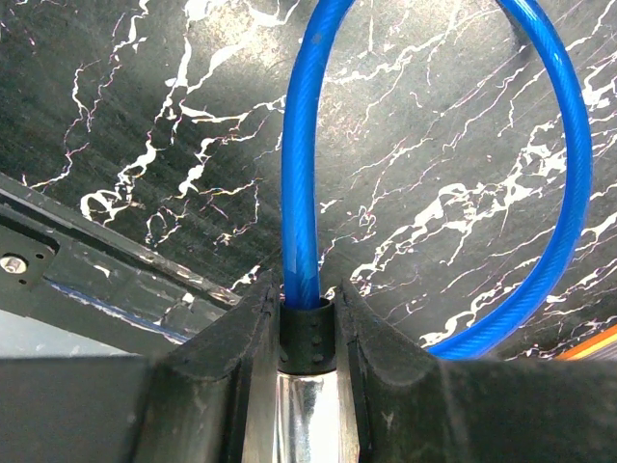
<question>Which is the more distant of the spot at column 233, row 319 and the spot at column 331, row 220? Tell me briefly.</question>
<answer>The farther one is the spot at column 331, row 220.</answer>
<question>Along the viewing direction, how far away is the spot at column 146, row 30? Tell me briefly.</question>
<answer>23.6 centimetres from the camera.</answer>
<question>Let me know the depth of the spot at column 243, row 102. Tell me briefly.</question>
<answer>About 26.7 centimetres.</answer>
